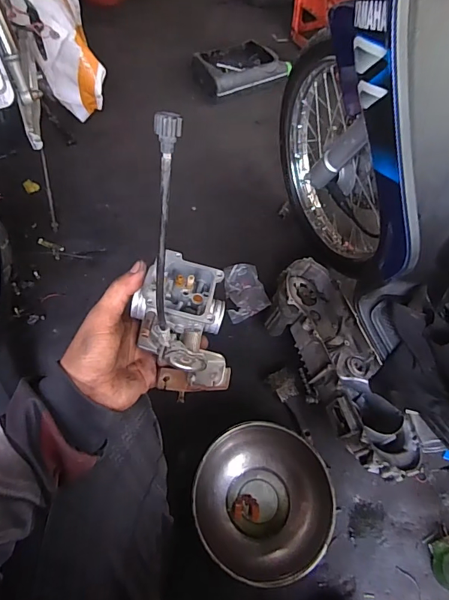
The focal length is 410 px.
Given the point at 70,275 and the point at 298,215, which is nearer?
the point at 70,275

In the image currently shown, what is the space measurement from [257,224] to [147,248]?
0.310m

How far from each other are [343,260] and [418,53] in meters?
0.590

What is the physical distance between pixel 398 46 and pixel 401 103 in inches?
2.05

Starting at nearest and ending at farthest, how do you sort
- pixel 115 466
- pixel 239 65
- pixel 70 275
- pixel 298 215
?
pixel 115 466, pixel 70 275, pixel 298 215, pixel 239 65

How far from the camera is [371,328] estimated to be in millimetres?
667

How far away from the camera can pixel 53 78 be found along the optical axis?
1087mm

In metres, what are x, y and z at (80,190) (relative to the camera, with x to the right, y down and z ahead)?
(-0.411, -0.311, 1.171)

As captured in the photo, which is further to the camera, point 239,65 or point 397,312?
point 239,65

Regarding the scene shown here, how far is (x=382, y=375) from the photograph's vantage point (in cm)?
66.7

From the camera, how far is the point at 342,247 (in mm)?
1004

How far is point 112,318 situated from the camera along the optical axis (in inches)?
14.47

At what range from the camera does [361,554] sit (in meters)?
0.753

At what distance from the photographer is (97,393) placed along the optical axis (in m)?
0.365

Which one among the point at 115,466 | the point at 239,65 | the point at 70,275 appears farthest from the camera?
the point at 239,65

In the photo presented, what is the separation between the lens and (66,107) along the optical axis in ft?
3.812

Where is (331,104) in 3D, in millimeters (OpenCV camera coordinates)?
(226, -411, 870)

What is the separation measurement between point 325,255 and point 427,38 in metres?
0.621

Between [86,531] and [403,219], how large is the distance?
19.11 inches

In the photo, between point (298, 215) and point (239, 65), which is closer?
point (298, 215)

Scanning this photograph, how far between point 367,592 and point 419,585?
0.318 ft

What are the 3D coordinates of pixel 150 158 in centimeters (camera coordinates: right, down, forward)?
(-21.3, -40.4, 118.1)

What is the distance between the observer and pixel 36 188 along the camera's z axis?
1197mm
